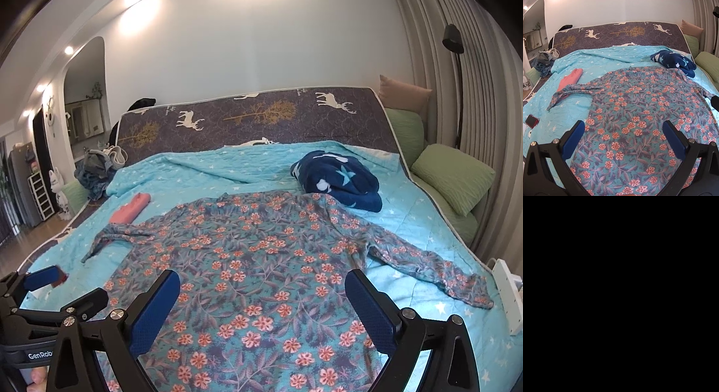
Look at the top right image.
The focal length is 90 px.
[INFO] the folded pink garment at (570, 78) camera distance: 53 cm
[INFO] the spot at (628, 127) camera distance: 22 cm
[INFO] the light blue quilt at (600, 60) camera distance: 79 cm
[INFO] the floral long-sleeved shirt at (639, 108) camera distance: 26 cm
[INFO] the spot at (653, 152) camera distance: 16 cm
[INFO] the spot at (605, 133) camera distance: 21 cm
